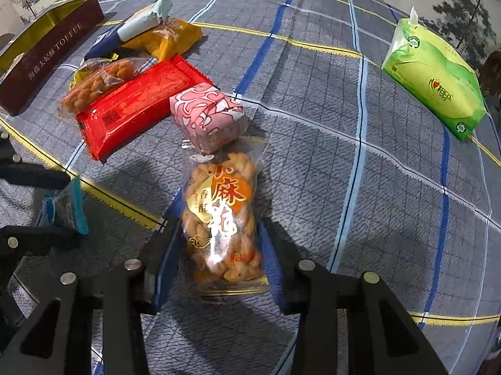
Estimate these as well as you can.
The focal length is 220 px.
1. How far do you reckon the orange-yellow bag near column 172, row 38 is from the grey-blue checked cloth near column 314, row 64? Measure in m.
0.137 meters
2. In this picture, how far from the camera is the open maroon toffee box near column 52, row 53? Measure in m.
0.227 meters
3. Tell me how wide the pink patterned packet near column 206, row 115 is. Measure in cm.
3.9 centimeters
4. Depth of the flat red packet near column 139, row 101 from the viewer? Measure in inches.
6.3 inches
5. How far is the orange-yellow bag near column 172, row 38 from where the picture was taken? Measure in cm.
18.4 centimeters
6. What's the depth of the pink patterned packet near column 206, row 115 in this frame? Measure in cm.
12.7 centimeters
